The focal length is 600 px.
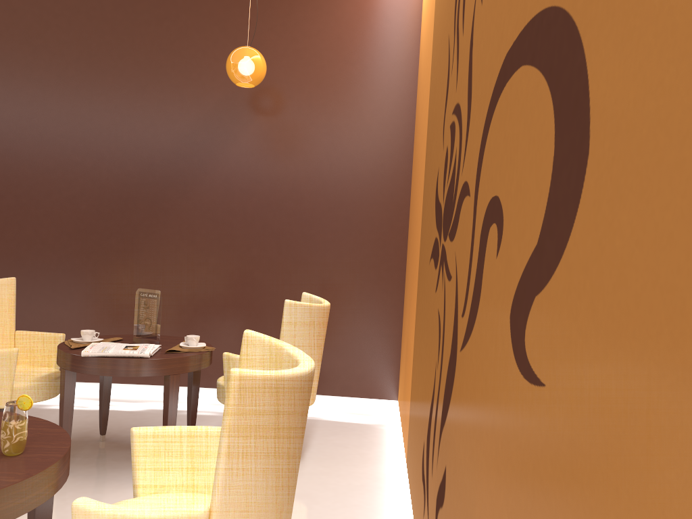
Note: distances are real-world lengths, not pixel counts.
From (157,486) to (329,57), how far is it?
12.7 ft

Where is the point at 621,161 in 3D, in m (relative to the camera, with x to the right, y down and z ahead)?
(0.27, -0.10, 0.60)

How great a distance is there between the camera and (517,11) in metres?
1.14

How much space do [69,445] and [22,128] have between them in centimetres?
389

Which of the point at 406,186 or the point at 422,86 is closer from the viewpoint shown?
the point at 422,86

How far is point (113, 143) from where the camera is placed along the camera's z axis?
16.3 feet

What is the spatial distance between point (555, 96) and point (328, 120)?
4.28 meters

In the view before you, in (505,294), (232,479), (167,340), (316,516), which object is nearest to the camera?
(505,294)

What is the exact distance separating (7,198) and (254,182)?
6.50 ft

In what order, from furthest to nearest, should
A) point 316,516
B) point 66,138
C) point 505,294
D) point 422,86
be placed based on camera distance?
point 66,138 → point 422,86 → point 316,516 → point 505,294

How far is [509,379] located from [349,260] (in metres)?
4.00

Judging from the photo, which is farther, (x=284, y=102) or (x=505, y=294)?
(x=284, y=102)

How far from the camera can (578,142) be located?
732mm

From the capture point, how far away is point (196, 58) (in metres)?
4.99

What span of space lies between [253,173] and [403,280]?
154 cm

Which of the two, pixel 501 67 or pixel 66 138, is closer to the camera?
pixel 501 67

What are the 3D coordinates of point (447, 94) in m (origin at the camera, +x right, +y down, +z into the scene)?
(0.41, -0.67, 2.41)

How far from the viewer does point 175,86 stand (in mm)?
4982

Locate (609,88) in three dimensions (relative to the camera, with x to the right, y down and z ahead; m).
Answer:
(0.28, -0.18, 0.64)

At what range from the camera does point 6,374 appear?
127 inches

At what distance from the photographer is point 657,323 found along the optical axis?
0.50 meters

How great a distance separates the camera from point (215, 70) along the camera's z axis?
4.99 metres

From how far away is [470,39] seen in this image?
1.81 m
